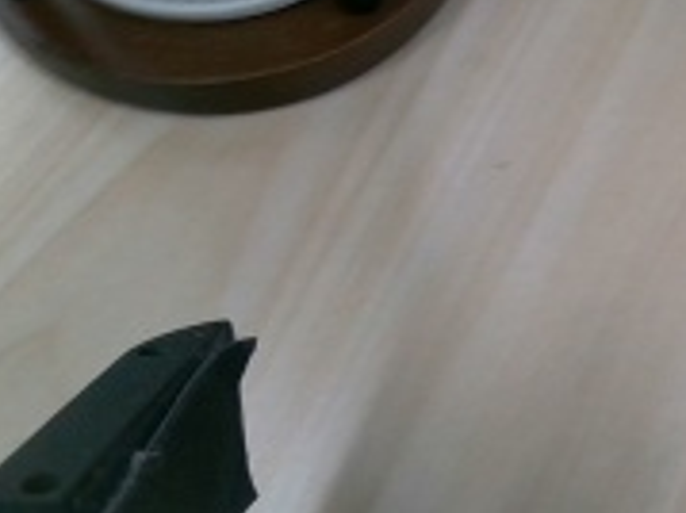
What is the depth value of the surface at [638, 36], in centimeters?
16.6 cm

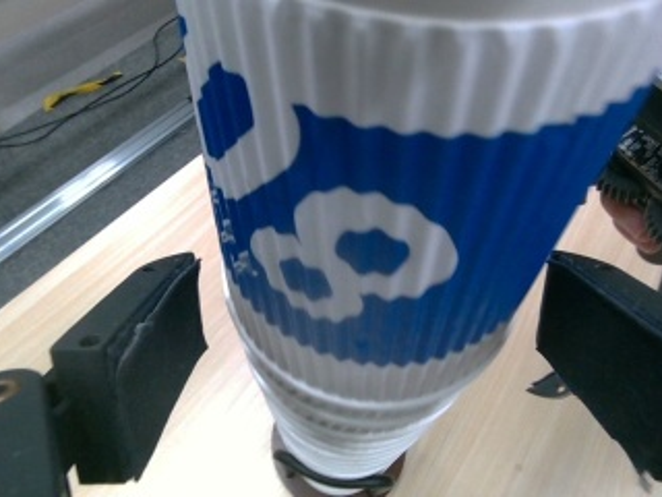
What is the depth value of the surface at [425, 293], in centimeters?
6.1 cm

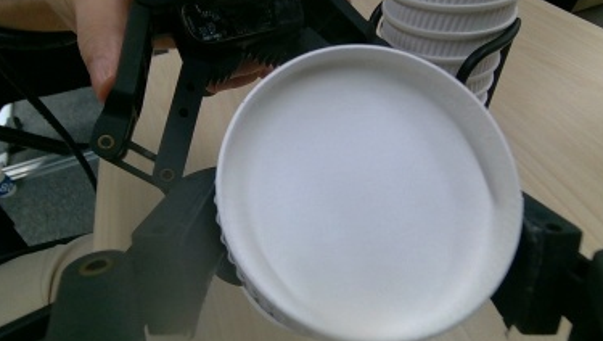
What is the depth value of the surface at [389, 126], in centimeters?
8.6 cm

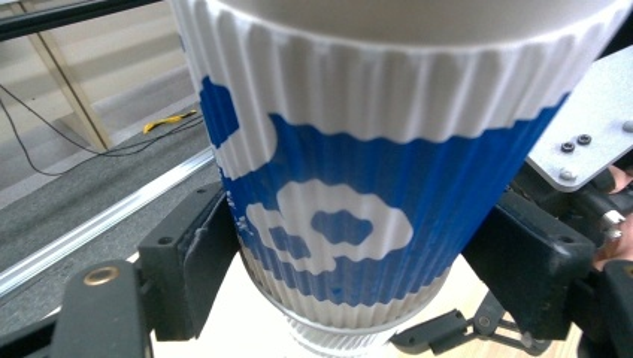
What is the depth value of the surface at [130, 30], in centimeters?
137.5 cm

